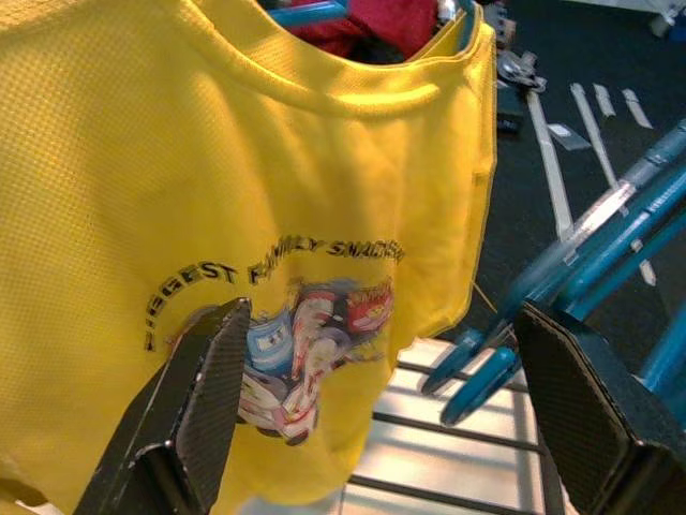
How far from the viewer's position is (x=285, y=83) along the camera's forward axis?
0.190 metres

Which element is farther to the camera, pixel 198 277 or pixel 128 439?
pixel 198 277

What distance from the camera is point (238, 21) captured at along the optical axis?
0.547ft

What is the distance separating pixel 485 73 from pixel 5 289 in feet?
0.918

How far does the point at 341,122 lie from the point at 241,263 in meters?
0.092

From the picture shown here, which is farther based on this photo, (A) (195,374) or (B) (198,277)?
(B) (198,277)

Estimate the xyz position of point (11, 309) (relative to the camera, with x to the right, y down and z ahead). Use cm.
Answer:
(-12.7, 2.1, 16.5)

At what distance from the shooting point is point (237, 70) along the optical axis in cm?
16.9

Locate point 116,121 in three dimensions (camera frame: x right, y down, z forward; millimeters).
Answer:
(-82, -49, 156)

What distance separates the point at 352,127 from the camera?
0.223m

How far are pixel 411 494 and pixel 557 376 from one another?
2.502ft

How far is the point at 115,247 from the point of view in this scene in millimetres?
186

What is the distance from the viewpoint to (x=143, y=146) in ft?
0.551

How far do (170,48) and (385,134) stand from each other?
124 millimetres

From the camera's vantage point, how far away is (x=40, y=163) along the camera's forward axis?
144 mm

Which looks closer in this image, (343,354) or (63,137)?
(63,137)

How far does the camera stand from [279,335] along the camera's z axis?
309 millimetres

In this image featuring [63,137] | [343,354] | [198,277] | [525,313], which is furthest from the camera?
[343,354]

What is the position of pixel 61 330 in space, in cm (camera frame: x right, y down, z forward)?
(-12.0, 3.2, 18.4)

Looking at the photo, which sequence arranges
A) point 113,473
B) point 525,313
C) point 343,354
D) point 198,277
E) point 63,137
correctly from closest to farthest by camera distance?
point 113,473, point 525,313, point 63,137, point 198,277, point 343,354

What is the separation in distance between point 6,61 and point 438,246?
0.976ft

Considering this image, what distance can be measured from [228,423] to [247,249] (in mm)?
151

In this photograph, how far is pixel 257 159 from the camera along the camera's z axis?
0.207 meters
